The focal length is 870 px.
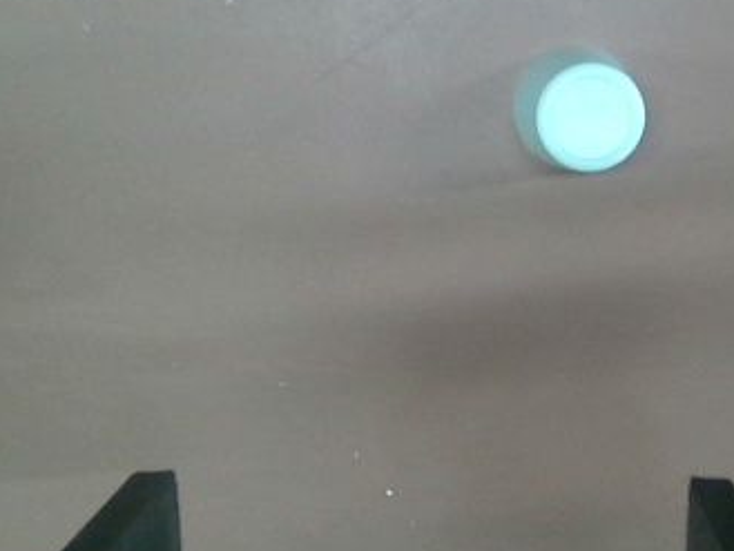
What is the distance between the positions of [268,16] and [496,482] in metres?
0.327

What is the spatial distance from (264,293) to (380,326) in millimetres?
75

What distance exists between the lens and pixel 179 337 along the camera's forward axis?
57.3 cm

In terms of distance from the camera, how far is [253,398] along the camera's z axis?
0.577 m

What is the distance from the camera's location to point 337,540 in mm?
596

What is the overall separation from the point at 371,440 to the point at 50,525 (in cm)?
21.9

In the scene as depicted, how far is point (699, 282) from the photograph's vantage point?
1.710ft

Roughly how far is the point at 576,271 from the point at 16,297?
350 millimetres

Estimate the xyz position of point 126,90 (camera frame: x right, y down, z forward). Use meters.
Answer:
(-0.143, -0.112, 0.536)

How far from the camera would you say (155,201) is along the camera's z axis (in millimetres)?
552

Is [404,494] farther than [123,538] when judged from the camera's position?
Yes

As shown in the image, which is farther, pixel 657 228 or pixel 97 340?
pixel 97 340

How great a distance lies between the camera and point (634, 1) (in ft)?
1.583

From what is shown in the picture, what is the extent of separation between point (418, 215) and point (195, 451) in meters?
0.213

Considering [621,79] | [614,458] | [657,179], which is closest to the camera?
[621,79]

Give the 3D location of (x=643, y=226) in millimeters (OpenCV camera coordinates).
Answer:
(171, -30, 517)

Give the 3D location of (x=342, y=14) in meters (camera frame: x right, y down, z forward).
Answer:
(-0.014, -0.155, 0.508)

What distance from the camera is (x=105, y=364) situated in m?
0.584

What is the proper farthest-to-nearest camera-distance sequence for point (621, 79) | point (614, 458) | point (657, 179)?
point (614, 458), point (657, 179), point (621, 79)

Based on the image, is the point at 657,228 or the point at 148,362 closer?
the point at 657,228

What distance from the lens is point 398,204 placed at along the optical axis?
533 mm

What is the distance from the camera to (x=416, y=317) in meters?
0.550

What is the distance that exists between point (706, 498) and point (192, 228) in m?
0.448
